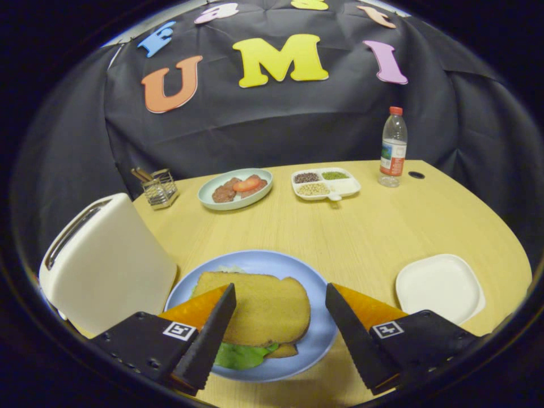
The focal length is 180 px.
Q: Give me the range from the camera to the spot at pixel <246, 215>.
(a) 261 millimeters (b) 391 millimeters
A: (b)
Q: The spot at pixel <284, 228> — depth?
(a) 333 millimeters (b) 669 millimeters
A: (a)
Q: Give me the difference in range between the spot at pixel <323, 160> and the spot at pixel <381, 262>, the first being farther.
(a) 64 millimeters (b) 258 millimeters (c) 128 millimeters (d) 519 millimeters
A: (d)
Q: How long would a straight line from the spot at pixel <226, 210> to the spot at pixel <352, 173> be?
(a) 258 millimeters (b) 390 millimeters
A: (b)
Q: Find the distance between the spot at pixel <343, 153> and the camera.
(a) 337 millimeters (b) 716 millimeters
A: (b)
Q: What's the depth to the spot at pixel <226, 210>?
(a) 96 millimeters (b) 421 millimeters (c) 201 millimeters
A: (b)
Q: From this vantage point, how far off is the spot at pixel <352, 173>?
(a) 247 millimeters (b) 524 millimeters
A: (b)
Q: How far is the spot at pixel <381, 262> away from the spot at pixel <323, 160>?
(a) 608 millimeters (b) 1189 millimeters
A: (a)
